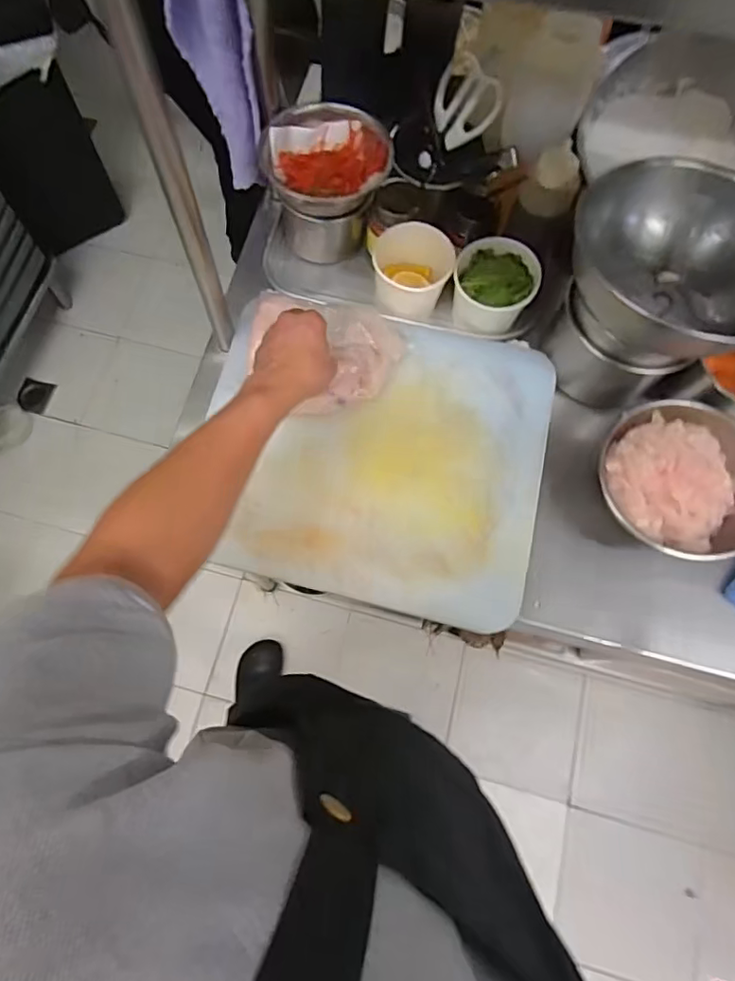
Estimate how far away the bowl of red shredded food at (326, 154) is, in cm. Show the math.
Opposite edges: (260, 160), (392, 160)
True size ~ 15.3 cm
Apparent size = 392 - 260 = 132 px
Focal length ~ 550 px
Distance = focal length * true size / apparent size = 550 * 15.3 / 132 = 63.8 cm
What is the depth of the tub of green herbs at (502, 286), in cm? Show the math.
Opposite edges: (496, 236), (496, 334)
True size ~ 11.9 cm
Apparent size = 334 - 236 = 98 px
Distance = focal length * true size / apparent size = 550 * 11.9 / 98 = 66.8 cm
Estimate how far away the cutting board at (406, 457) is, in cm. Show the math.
Opposite edges: (250, 476), (532, 551)
True size ~ 33.6 cm
Apparent size = sqrt((532 - 250)**2 + (551 - 476)**2) = 292 px
Distance = focal length * true size / apparent size = 550 * 33.6 / 292 = 63.3 cm
